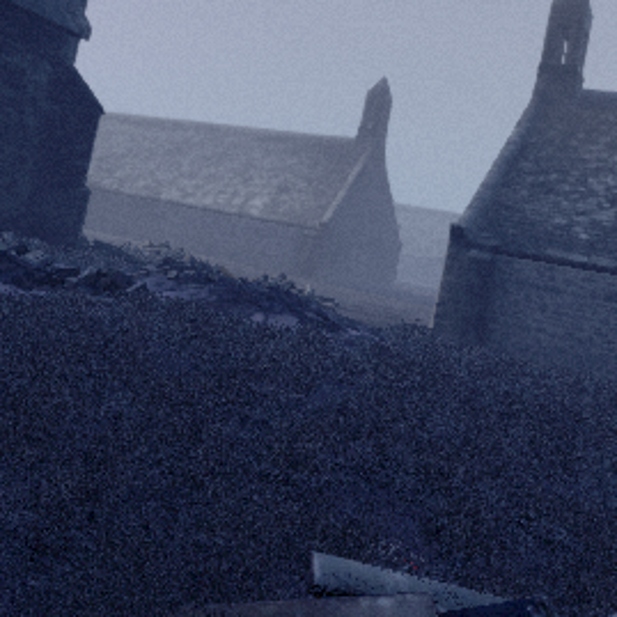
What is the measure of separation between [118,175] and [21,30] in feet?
94.5

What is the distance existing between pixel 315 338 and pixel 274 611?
943 cm

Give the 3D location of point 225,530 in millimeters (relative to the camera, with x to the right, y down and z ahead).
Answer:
(-457, 1135, 4028)

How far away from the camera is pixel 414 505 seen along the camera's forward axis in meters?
6.31

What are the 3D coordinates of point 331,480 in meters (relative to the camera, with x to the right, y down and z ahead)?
(0.14, 1.27, 5.95)

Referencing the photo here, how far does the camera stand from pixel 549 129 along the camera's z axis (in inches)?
975

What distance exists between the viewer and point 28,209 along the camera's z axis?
70.4 feet

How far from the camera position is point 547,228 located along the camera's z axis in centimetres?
2131

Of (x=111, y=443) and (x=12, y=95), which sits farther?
(x=12, y=95)

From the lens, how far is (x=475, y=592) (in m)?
4.02

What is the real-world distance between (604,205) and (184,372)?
57.9 feet

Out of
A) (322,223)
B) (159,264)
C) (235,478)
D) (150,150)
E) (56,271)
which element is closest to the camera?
(235,478)

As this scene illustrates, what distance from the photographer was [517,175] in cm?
2324

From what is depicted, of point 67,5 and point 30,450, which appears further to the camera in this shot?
point 67,5

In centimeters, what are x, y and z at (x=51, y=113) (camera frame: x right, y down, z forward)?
(-789, -603, 2119)

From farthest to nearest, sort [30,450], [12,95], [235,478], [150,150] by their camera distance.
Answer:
[150,150], [12,95], [235,478], [30,450]

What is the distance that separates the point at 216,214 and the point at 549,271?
2634cm

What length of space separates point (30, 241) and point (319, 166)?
26.3 meters

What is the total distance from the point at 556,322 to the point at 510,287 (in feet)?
4.78

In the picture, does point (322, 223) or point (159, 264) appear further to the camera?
point (322, 223)

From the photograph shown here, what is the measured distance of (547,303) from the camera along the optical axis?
20702mm

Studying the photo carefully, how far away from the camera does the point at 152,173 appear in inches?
1869

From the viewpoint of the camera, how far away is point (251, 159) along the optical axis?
1844 inches
